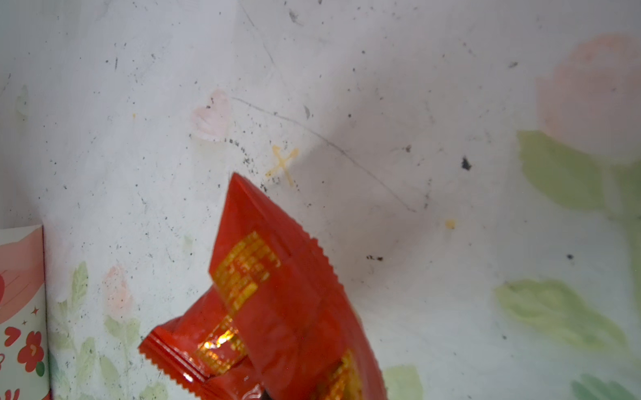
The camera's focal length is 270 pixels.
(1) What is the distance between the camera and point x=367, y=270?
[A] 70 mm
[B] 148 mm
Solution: B
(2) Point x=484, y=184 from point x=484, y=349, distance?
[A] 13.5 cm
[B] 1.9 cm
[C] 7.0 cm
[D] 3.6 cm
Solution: C
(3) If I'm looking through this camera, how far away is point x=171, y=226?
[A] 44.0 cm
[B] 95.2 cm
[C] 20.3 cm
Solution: C
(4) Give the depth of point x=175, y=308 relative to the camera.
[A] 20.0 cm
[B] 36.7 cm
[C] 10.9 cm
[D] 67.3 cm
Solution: A
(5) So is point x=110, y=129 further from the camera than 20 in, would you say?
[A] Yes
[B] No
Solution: B
